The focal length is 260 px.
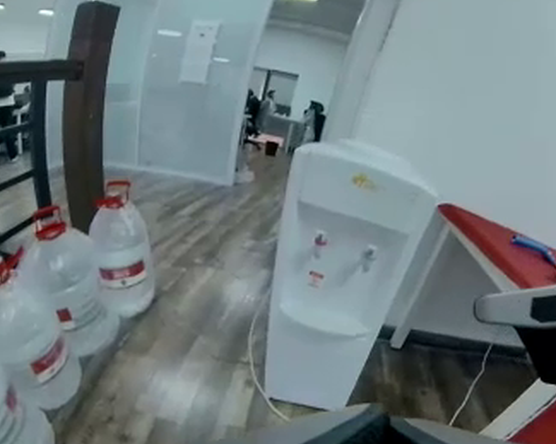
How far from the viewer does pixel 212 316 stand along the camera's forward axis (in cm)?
121.5

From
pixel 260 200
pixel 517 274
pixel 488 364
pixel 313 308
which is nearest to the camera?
pixel 517 274

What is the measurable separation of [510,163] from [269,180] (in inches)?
125.59

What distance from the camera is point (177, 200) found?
2.64m

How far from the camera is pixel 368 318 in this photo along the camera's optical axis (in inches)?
23.36

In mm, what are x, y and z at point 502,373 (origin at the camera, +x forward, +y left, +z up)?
(837, -1142, -765)

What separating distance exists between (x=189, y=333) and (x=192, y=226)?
114.6cm

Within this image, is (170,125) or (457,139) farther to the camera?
(170,125)

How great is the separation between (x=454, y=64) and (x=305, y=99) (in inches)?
187.04

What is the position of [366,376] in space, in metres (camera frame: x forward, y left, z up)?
(0.891, -0.332, -0.634)

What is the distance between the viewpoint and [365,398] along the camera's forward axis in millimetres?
790

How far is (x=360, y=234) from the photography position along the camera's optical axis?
53.2cm

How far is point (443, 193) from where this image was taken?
853mm

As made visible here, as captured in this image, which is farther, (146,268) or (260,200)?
(260,200)

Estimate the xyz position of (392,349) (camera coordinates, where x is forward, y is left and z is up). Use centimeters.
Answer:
(104.1, -52.0, -60.3)

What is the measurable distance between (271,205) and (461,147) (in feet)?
6.95

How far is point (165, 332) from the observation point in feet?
3.61

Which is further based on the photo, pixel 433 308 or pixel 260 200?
pixel 260 200

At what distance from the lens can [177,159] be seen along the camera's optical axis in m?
3.31

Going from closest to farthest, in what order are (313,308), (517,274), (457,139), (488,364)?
(517,274) → (313,308) → (457,139) → (488,364)

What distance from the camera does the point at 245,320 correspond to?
3.949 ft

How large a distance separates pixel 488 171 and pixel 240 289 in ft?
4.29

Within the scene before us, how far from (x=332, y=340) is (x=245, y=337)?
57.7 centimetres
